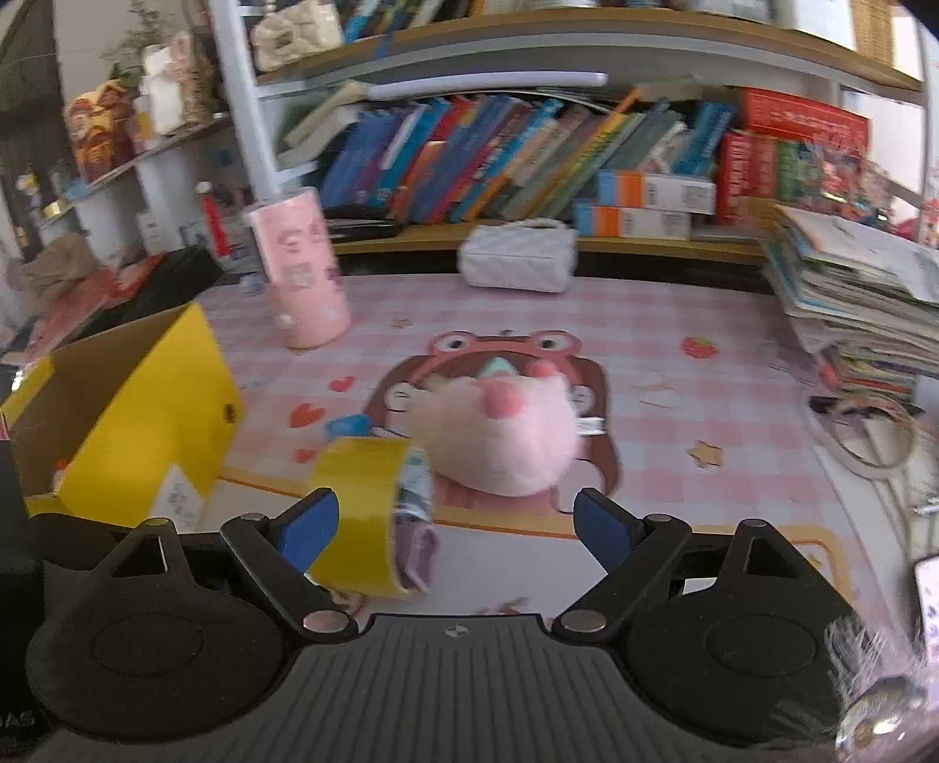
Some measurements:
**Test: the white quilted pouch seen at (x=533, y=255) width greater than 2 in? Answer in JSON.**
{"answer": true}

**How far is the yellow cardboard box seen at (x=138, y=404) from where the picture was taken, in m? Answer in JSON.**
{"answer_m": 0.235}

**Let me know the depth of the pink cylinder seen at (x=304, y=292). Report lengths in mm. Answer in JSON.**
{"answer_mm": 422}

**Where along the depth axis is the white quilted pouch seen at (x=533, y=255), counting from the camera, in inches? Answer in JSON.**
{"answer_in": 17.6}

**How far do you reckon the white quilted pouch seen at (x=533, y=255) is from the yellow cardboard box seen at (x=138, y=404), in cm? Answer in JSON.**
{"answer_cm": 39.1}

